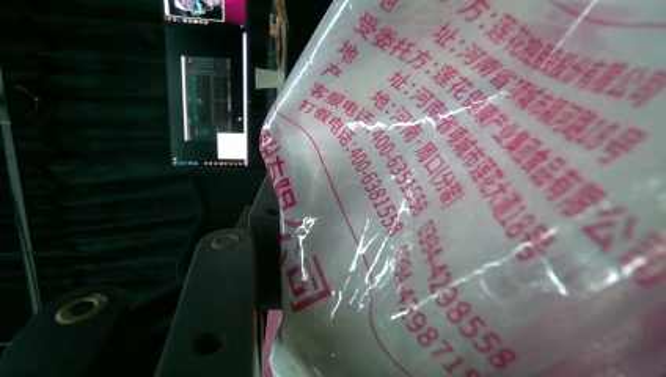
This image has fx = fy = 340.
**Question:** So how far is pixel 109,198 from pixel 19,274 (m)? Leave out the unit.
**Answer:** 0.726

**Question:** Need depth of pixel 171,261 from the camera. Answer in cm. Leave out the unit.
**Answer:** 223.7

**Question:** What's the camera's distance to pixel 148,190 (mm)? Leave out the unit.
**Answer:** 2112

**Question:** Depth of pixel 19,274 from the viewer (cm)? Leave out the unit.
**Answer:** 208.7

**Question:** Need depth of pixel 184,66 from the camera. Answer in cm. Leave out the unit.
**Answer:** 176.9

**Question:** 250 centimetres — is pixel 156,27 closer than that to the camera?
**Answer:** yes

